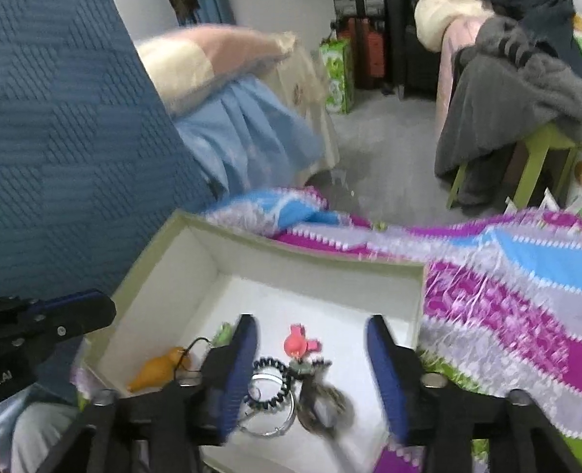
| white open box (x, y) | (193, 281) |
